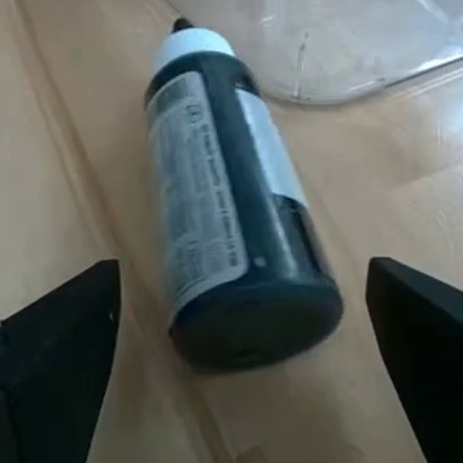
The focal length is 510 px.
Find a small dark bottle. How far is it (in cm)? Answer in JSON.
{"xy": [253, 290], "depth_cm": 8.5}
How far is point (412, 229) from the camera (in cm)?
13.8
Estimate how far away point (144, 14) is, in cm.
21.8
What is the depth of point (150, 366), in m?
0.113
